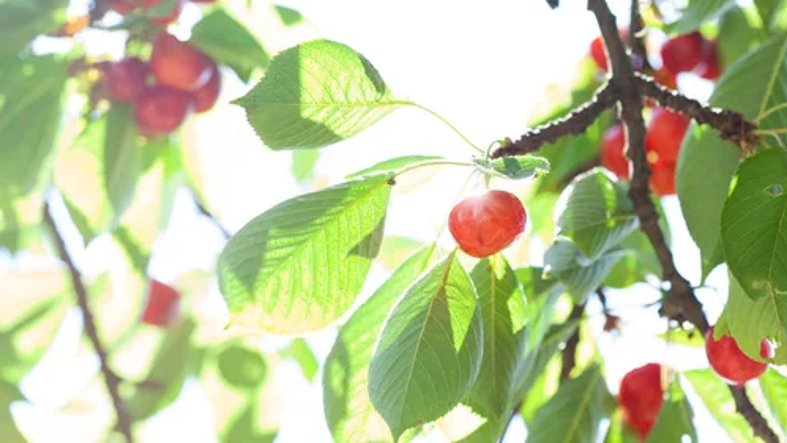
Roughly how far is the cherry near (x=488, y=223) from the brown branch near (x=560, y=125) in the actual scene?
6.0 centimetres

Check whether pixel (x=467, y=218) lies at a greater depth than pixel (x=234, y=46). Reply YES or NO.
NO

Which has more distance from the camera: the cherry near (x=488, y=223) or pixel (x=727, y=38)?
Pixel (x=727, y=38)

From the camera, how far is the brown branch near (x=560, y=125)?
50.2 centimetres

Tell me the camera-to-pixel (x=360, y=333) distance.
50.1 centimetres

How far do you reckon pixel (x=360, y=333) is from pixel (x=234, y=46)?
22.0 centimetres

